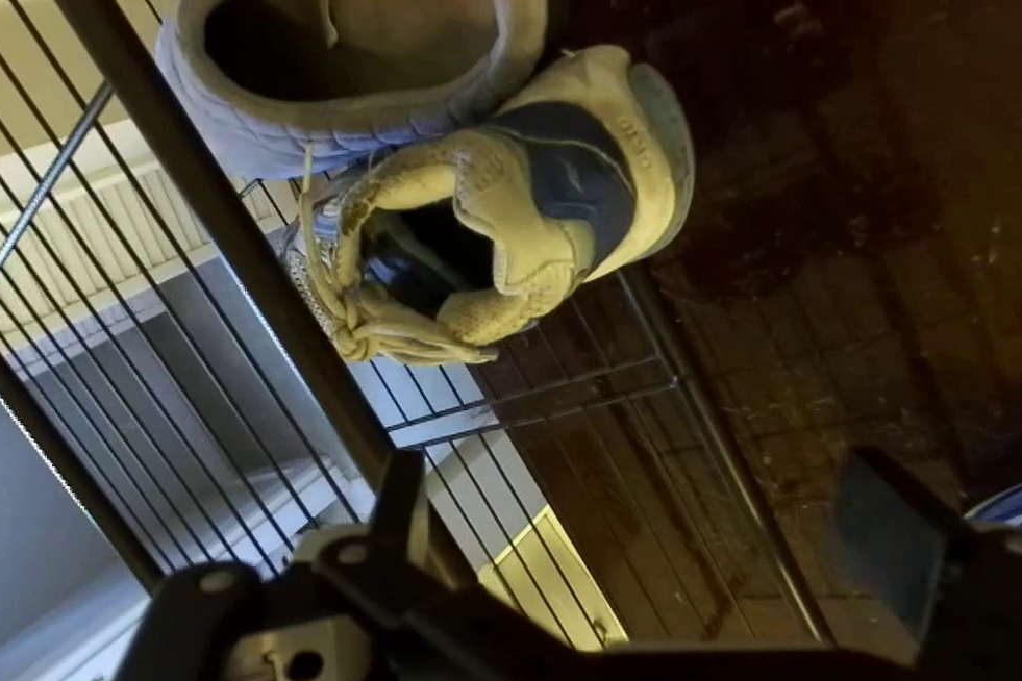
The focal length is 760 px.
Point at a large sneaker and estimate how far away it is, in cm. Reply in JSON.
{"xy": [447, 243], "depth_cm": 33.6}
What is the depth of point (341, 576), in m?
0.108
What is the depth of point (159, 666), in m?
0.089
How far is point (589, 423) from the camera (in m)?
0.724
